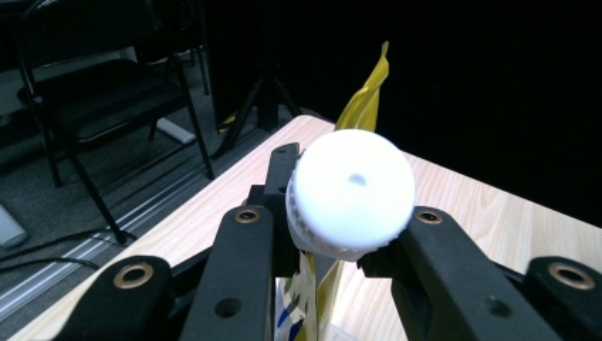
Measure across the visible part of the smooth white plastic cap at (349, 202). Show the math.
True size ≈ 3.2 cm
Opposite edges: (335, 258), (367, 131)
Apparent size = √((367 − 335)² + (258 − 131)²) = 131 px
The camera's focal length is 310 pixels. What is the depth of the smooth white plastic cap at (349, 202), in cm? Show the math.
Depth = focal length × true size / apparent size = 310 × 3.2 / 131 = 7.6 cm
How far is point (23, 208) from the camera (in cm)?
113.3
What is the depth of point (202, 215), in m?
0.396
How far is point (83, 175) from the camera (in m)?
0.903
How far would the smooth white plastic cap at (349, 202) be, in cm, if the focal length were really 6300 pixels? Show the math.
Depth = focal length × true size / apparent size = 6300 × 3.2 / 131 = 153.9 cm
